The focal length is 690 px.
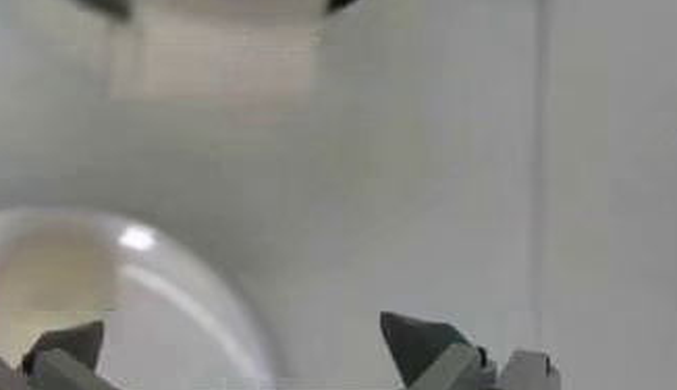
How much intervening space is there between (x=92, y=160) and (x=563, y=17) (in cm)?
41.6

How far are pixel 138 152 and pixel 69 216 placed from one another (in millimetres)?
68

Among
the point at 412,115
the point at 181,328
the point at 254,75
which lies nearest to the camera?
the point at 181,328

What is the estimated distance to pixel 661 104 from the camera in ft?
2.170

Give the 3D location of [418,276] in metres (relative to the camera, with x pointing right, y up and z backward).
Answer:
(0.060, -0.064, -0.562)

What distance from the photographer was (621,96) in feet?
2.115

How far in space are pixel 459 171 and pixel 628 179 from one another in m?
0.159

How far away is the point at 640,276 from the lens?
637 millimetres

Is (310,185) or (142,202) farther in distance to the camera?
(310,185)

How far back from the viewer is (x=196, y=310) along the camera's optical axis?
1.520 feet

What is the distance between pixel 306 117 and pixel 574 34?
25.5 cm

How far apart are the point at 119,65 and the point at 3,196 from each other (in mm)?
123

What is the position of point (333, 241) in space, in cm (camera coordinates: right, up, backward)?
(-0.6, -3.5, -53.1)

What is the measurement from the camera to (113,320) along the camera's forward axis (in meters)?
0.445

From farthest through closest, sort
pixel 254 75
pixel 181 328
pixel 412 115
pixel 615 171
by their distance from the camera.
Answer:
1. pixel 615 171
2. pixel 412 115
3. pixel 254 75
4. pixel 181 328

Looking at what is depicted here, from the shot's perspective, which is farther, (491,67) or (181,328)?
(491,67)

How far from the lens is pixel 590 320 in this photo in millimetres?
610

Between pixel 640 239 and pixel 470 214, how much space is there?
0.529ft

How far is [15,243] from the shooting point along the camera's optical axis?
416 mm

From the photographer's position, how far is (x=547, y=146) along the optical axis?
2.001 ft

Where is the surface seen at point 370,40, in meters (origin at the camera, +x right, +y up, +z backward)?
(0.023, 0.123, -0.554)

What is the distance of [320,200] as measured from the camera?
52.9 centimetres

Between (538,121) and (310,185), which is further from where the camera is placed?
(538,121)
